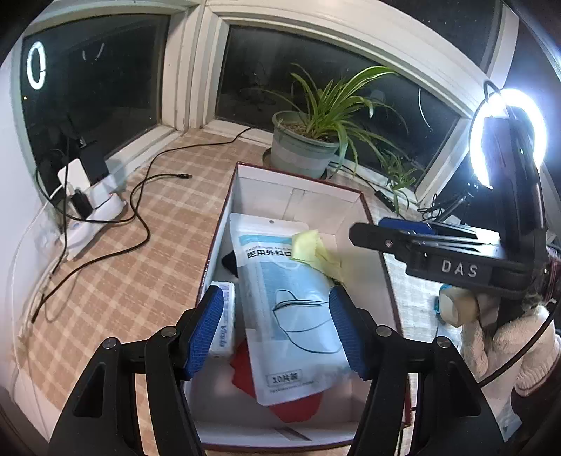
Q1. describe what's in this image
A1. A black gripper is over an open box holding a clear plastic bag and some red material, on a table by dark windows with a potted plant, cables and a robot arm nearby.

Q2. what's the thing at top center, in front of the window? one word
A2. plant

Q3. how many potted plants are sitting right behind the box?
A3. just one

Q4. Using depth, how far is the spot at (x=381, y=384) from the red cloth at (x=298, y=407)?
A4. 16.1 centimeters.

